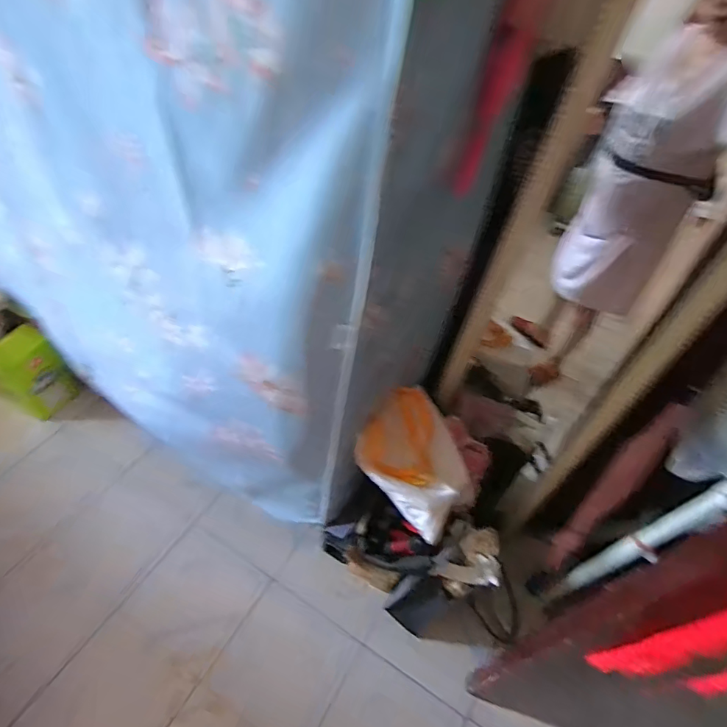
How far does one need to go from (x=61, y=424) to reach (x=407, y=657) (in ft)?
4.08

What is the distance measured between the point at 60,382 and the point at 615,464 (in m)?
1.60

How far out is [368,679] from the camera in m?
1.11

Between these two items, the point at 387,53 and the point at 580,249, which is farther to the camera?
the point at 580,249

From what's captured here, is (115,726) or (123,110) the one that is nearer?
(123,110)

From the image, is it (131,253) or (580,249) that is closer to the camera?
(131,253)

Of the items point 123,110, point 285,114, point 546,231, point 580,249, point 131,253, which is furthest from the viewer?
point 546,231

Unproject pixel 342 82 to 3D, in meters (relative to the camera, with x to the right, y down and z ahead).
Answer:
(-0.022, -0.268, 0.455)

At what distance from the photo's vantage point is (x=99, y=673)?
104.0cm

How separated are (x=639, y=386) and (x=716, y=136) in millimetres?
904

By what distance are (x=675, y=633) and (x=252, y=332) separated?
72.3 centimetres

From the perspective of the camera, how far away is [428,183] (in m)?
0.62

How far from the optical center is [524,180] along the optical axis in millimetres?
851

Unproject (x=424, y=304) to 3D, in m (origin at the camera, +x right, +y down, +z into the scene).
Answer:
(0.109, -0.106, 0.861)

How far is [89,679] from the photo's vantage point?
3.365 feet

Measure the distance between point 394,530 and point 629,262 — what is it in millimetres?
1306

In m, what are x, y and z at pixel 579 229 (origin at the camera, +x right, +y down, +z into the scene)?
(0.791, -0.492, 1.802)

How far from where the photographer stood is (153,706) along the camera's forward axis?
3.347 ft

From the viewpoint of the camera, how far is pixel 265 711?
1.04 meters

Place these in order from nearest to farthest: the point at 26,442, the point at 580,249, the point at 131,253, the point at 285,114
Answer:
1. the point at 285,114
2. the point at 131,253
3. the point at 26,442
4. the point at 580,249

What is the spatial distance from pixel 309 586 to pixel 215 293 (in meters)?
0.90

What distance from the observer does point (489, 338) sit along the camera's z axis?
1.42m

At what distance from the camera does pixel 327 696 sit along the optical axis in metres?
1.08
